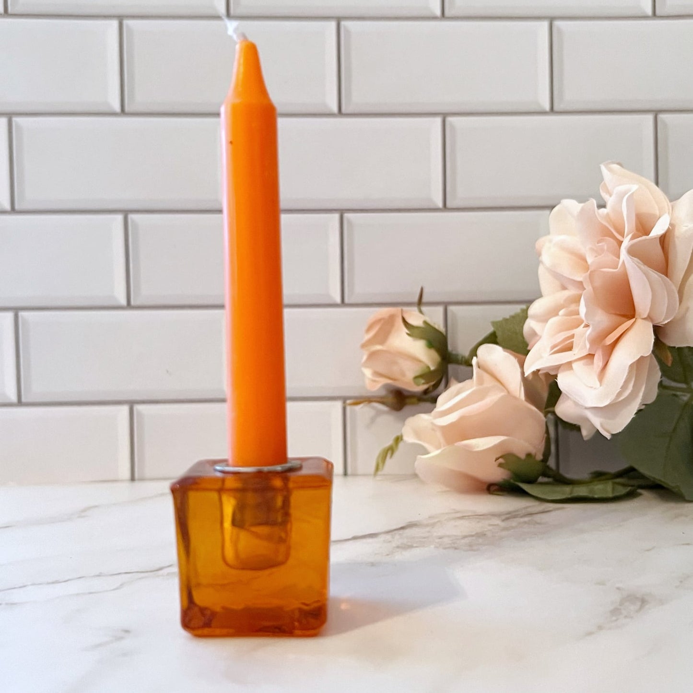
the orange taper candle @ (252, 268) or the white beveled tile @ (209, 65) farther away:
The white beveled tile.
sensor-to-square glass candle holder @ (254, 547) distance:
370 millimetres.
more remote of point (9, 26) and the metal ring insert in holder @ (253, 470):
Point (9, 26).
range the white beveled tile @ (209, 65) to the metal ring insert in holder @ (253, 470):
334 millimetres.
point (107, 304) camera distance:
613 millimetres.
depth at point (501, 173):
625 millimetres.
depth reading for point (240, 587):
371 millimetres.
